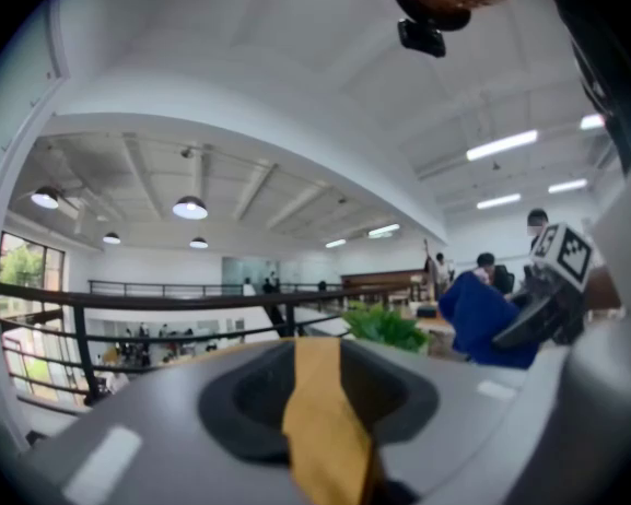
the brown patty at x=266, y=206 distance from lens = brown patty not visible
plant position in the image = x=385, y=328
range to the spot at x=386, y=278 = 20.7 ft
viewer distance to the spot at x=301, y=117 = 4.6 ft
